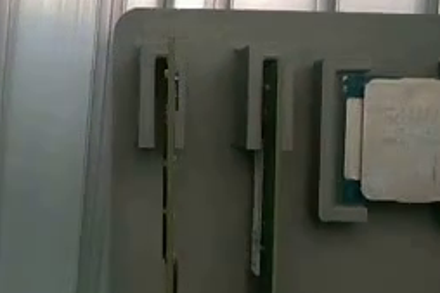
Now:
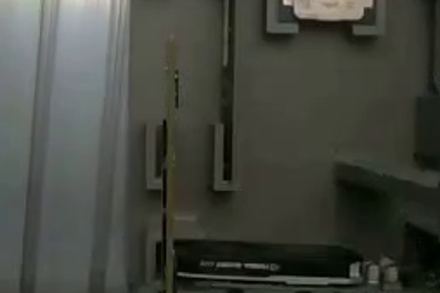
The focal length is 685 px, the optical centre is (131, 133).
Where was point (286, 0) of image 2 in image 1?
[349, 172]
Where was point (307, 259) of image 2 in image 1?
out of view
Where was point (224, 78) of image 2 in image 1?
[253, 287]
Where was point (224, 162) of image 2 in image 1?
out of view
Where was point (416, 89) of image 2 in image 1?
out of view
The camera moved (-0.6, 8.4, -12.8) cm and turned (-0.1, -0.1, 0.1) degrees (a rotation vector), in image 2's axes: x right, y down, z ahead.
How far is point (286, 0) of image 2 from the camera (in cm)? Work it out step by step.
Match in image 1: (349, 172)
Lens distortion: small
Corrected for the turn = (349, 172) rotated by (0.1, 0.1, -0.1) degrees = (350, 170)
Parallax in y = 170 − 0 = 170 px
Pixels from centre = 170 − 133 = 37 px
Depth = (focal length × move down − pixels from centre × move ahead) ÷ parallax = (685 × 8.4 − 37 × (-12.8)) ÷ 170 = (5754 − (-473.6)) ÷ 170 = 6227.6 ÷ 170 = 36.6 cm
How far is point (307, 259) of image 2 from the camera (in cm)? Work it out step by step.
Match in image 1: out of view, so can't triangulate
Depth by eye ≈ 31.4 cm
